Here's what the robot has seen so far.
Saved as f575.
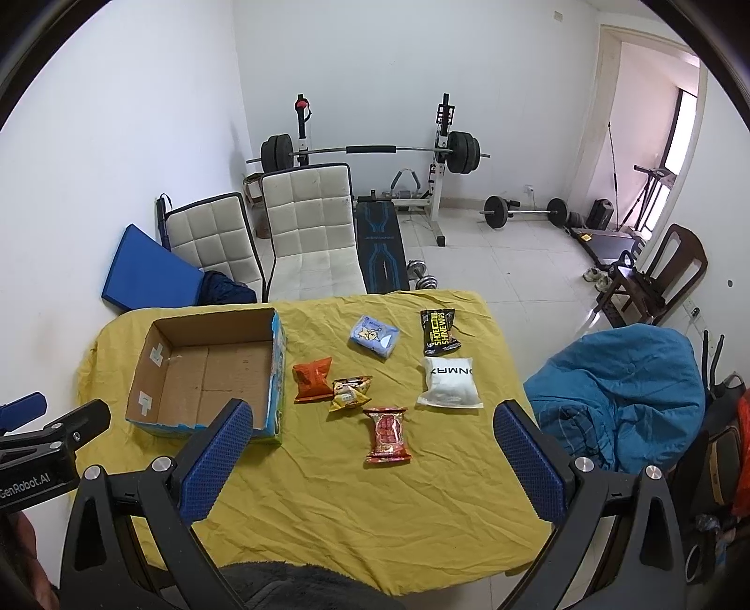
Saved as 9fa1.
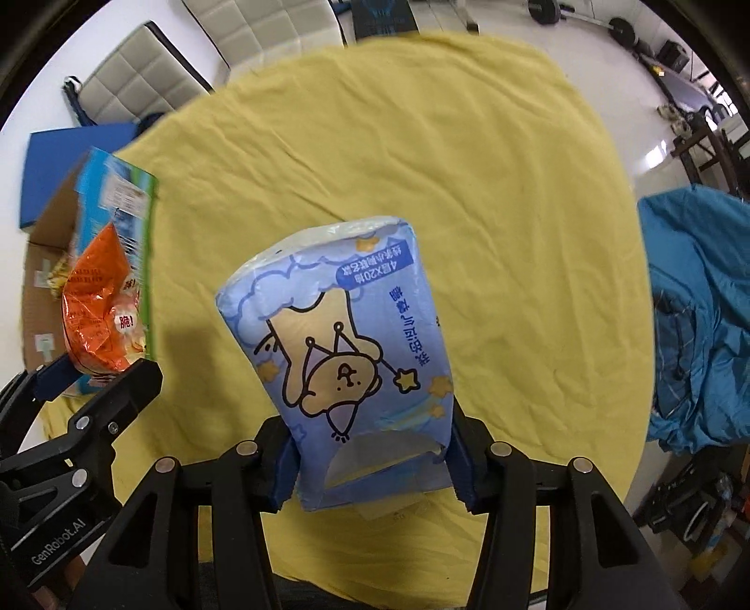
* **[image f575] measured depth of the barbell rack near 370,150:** 1697 mm.
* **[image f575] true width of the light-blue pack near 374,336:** 98 mm.
